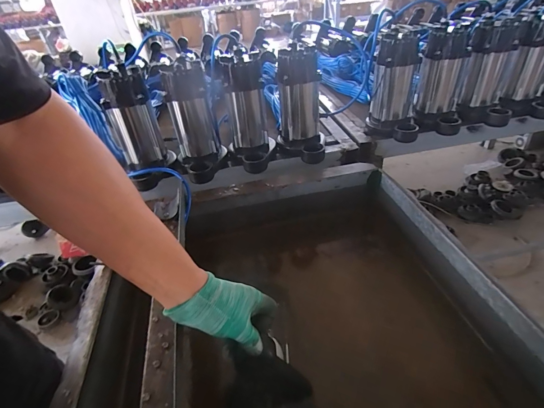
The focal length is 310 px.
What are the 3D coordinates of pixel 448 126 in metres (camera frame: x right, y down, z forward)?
(0.426, -0.187, 0.746)

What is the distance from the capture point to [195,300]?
345 mm

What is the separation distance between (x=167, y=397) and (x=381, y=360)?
361 mm

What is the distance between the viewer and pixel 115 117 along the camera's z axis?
0.665 meters

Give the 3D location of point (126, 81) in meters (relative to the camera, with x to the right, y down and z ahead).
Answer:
(-0.298, -0.251, 0.634)

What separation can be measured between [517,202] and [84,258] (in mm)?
2234

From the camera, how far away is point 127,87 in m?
0.636

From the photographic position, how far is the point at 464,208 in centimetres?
159.9

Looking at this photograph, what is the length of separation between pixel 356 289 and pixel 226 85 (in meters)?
0.506

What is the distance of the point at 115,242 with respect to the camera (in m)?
0.322

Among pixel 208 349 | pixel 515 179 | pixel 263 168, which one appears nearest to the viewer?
pixel 208 349

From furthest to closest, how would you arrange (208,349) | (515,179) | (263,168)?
1. (515,179)
2. (263,168)
3. (208,349)

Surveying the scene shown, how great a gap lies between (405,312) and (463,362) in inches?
4.40

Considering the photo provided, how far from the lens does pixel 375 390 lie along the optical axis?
1.637 feet

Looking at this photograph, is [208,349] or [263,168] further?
[263,168]

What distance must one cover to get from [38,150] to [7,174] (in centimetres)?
4.1

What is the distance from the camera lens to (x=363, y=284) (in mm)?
632

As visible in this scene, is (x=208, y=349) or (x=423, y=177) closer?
(x=208, y=349)

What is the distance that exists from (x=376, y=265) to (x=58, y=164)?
576 millimetres

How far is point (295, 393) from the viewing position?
42.3 cm

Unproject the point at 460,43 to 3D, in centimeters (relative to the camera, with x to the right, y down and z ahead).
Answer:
(42.5, -36.2, 69.8)

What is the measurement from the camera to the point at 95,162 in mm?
310

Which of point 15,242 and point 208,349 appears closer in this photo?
point 208,349
